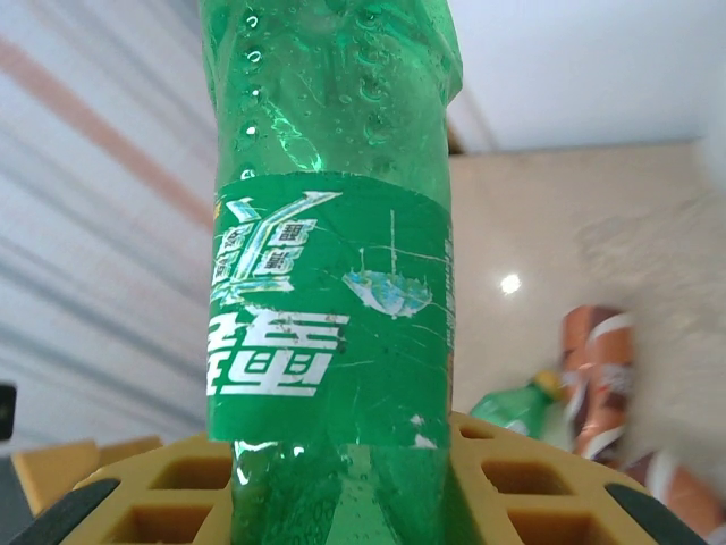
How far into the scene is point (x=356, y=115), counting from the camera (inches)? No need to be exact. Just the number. 3
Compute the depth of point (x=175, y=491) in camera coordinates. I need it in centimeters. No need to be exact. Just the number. 6
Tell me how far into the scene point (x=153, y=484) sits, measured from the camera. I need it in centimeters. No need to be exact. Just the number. 6
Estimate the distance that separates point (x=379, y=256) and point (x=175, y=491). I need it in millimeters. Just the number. 42
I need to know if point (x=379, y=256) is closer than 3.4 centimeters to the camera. Nope.
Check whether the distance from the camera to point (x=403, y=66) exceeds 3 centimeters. Yep.
